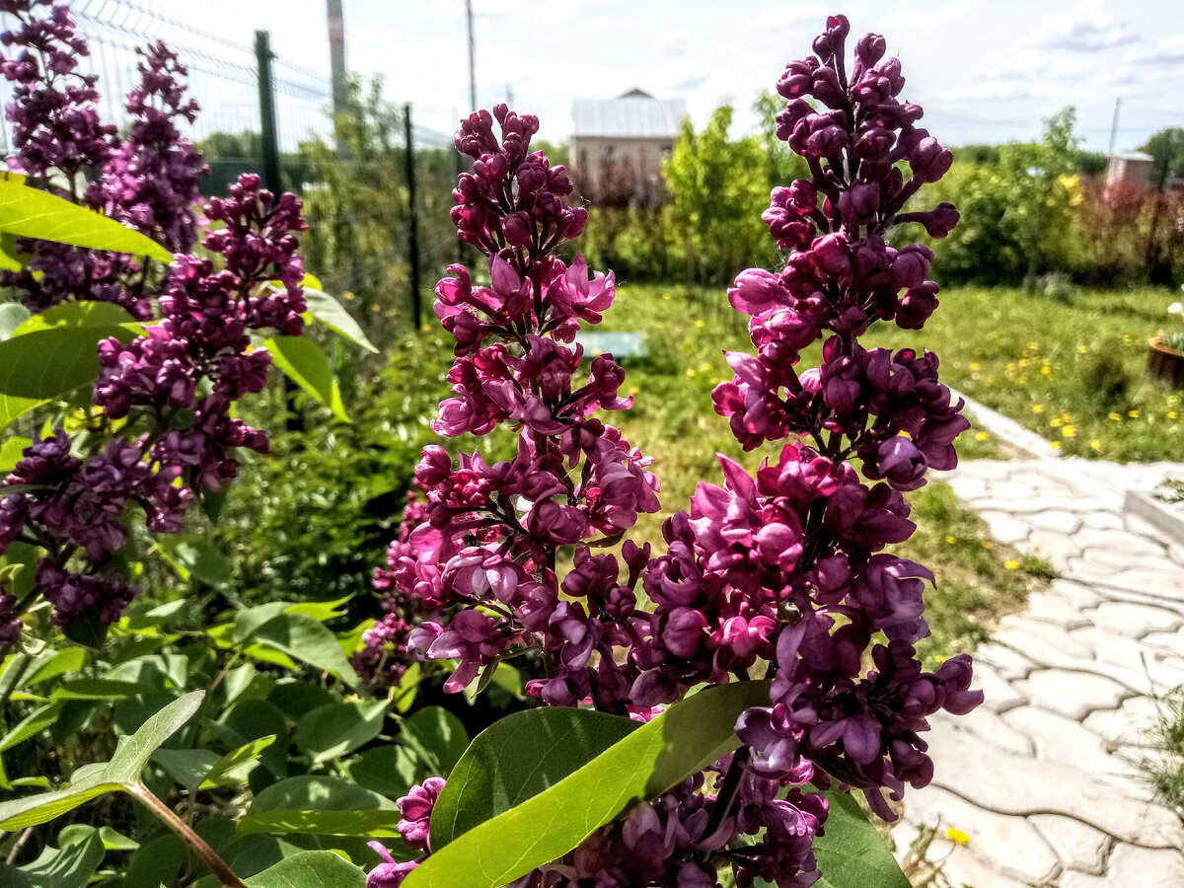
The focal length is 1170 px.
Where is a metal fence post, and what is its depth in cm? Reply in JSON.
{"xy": [272, 177], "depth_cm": 440.7}
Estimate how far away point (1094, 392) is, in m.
6.029
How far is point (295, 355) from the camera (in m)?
2.262
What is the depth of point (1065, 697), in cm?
348.9
